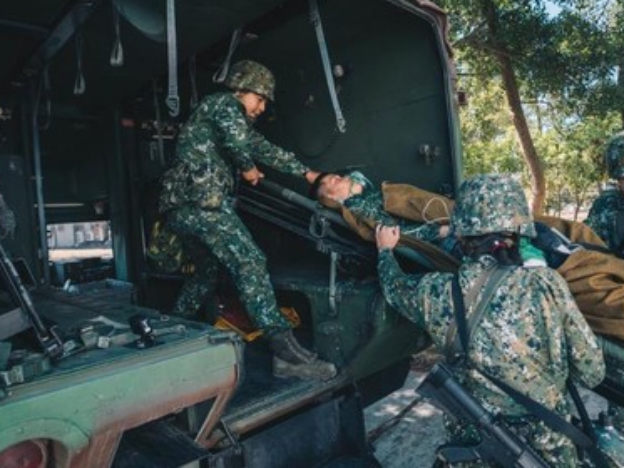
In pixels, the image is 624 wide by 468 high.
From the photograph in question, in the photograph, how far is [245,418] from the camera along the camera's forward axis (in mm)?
2293

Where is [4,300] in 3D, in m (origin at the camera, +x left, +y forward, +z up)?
(1.35, 2.45, -0.29)

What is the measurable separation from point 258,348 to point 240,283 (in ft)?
2.29

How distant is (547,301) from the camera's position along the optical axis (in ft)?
6.26

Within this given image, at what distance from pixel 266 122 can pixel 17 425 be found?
3.29m

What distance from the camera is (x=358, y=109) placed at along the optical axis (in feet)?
11.9

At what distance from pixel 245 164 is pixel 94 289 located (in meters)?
2.11

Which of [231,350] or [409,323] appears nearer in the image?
[231,350]

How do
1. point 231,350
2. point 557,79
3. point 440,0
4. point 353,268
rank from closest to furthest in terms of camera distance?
point 231,350
point 353,268
point 440,0
point 557,79

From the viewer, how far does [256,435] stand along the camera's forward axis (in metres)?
2.34

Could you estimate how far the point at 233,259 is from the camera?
9.72ft

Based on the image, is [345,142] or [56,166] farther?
[56,166]

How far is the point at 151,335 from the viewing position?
1.82 metres

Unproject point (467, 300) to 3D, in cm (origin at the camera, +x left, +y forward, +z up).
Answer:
(-65, 205, -28)

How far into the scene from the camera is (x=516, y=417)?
2038 mm

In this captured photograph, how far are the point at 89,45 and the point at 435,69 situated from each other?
8.29 feet

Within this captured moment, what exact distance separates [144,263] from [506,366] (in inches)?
144

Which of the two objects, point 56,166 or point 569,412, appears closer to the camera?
point 569,412

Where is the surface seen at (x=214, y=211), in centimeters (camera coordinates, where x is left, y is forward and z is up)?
(56, 312, 14)

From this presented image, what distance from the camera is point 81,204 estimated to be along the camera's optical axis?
5.20 meters

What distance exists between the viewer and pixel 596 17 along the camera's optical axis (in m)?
7.09

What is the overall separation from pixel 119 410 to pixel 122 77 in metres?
3.48

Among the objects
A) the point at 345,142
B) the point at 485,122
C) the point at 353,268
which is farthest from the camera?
the point at 485,122
